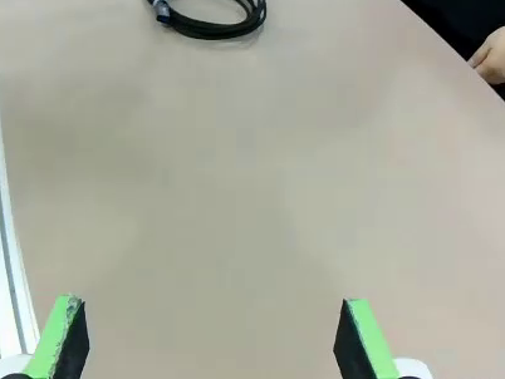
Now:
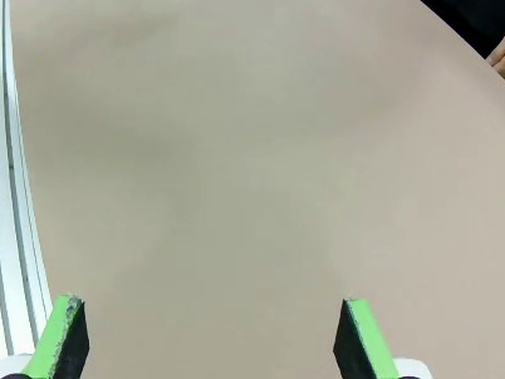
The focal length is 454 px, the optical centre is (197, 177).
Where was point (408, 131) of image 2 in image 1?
[390, 139]
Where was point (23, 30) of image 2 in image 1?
[5, 41]
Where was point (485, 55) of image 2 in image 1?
[467, 58]
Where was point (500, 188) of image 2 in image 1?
[482, 196]
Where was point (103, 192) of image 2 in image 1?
[84, 208]
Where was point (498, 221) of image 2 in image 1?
[479, 229]
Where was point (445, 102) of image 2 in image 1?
[427, 108]
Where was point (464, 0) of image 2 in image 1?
[449, 1]
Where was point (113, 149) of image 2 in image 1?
[94, 164]
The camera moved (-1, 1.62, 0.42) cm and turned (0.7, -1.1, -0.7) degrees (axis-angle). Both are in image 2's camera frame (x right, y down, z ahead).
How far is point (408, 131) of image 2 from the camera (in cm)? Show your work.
Match in image 1: (390, 139)
Lens distortion: too large to triangulate
Depth ≈ 43.4 cm
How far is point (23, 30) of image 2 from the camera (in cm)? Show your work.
Match in image 1: (5, 41)
Lens distortion: too large to triangulate
Depth ≈ 51.1 cm
